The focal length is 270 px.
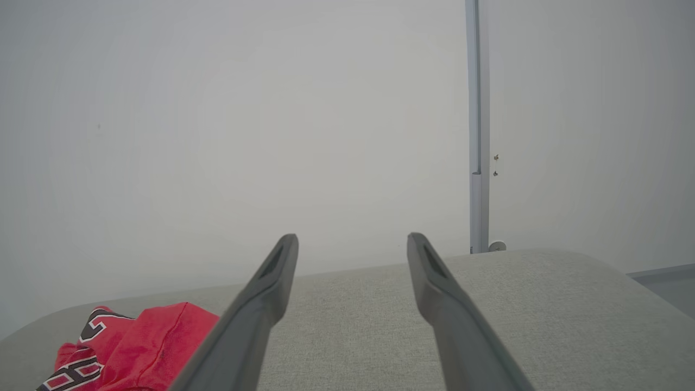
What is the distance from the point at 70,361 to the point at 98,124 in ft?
1.63

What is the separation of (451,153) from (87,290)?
0.97m

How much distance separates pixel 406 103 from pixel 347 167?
0.574 ft

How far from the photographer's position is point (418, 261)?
90 millimetres

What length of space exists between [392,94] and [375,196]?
8.42 inches

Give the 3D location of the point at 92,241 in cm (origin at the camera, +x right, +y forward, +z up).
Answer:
(-61.8, 63.2, -11.7)

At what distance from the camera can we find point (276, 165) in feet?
1.88

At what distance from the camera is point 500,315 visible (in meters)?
0.32

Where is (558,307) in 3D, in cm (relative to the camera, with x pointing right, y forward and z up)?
(26.1, 31.9, -13.9)

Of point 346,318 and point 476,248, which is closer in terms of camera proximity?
point 346,318

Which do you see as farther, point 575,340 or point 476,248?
point 476,248

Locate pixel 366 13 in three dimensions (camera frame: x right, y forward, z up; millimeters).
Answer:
(38, 493, 337)

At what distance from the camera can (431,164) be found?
572 millimetres

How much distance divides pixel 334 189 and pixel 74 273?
711mm

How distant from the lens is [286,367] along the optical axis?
11.50 inches

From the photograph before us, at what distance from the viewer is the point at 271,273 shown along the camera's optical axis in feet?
0.29

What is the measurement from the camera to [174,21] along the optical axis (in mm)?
498

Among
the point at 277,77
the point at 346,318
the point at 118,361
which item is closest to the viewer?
the point at 118,361

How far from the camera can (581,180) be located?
2.019ft

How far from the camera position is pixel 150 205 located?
1.978ft

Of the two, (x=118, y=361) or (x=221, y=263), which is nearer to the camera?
(x=118, y=361)

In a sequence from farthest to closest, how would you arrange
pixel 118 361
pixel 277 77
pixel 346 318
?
1. pixel 277 77
2. pixel 346 318
3. pixel 118 361

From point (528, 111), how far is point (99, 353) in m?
0.80
